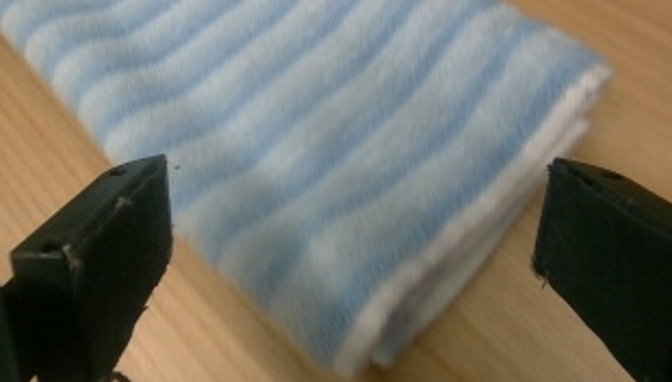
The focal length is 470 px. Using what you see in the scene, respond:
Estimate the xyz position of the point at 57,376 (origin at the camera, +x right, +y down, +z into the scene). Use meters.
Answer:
(-0.040, 0.027, 0.067)

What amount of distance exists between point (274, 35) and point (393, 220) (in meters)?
0.082

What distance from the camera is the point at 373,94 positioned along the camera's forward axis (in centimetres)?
15.8

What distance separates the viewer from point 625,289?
0.078 m

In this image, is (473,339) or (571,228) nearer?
(571,228)

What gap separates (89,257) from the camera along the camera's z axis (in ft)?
0.212

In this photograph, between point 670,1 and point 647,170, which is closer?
point 647,170

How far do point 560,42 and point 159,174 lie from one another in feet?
0.420

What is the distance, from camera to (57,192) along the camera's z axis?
0.553 ft

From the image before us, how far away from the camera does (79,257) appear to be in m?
0.062

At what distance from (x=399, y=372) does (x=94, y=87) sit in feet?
0.440

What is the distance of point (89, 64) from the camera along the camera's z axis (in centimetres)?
15.7

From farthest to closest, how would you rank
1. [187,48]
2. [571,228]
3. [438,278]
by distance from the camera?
[187,48] → [438,278] → [571,228]

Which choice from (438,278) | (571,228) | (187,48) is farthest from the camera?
(187,48)

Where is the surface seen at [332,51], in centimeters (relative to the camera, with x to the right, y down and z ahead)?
(-0.1, -5.0, 16.4)

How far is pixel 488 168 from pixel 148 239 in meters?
0.101

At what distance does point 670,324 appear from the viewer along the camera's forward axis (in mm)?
70

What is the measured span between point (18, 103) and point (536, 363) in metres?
0.211

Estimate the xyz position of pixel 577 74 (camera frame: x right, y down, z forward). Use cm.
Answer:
(7.2, -3.5, 14.3)

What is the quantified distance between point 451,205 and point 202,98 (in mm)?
90

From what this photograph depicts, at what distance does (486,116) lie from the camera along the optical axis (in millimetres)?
149

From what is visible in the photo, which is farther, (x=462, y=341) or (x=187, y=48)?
(x=187, y=48)

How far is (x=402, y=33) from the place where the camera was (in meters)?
0.162
